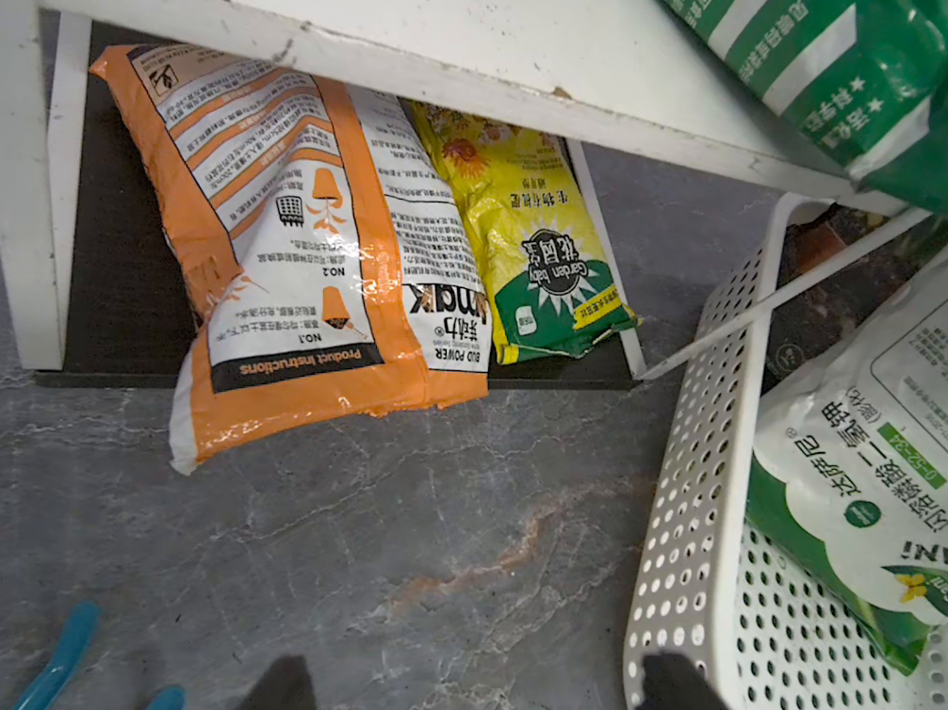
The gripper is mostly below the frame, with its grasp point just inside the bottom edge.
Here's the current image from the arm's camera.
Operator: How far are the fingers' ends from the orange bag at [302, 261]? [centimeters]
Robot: 15.4
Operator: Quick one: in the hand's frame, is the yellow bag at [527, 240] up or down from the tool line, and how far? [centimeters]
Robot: down 2.2
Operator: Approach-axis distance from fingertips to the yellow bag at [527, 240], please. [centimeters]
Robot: 25.1
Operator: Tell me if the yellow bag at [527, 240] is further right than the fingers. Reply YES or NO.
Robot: YES
